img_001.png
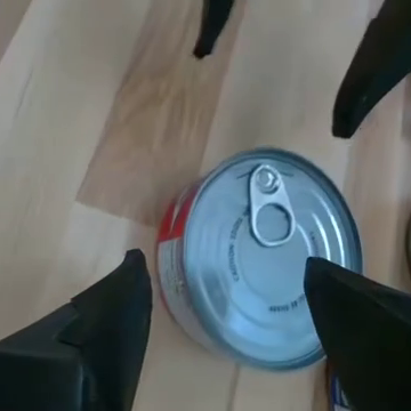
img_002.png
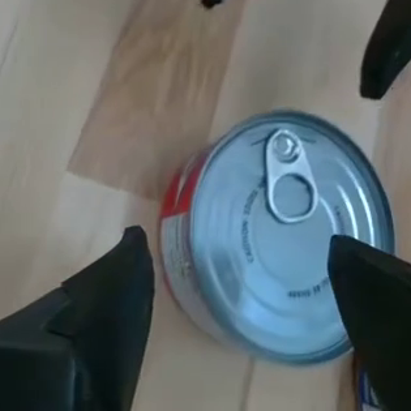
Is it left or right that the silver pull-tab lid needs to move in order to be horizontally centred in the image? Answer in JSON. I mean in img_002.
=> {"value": "left"}
